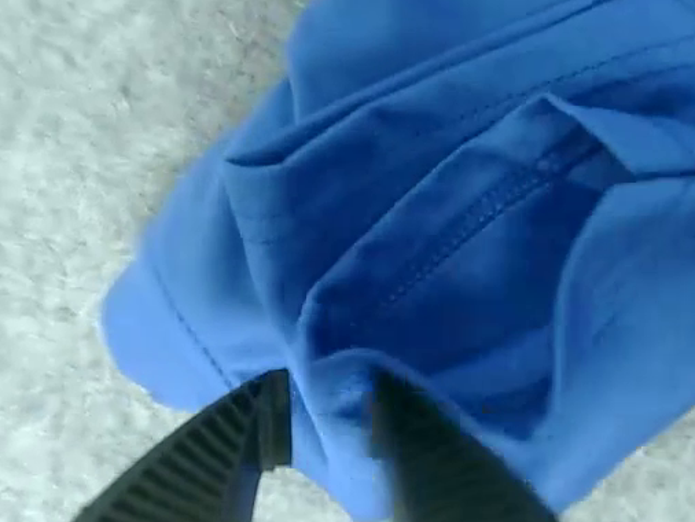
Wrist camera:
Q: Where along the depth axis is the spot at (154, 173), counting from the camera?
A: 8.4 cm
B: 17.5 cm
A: B
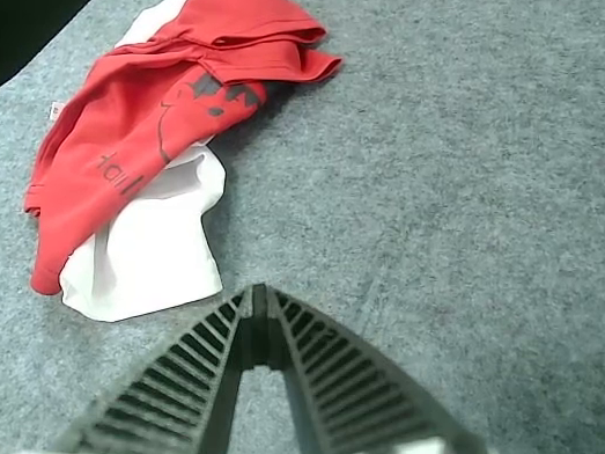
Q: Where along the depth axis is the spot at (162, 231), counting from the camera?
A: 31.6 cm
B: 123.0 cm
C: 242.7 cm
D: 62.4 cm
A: A
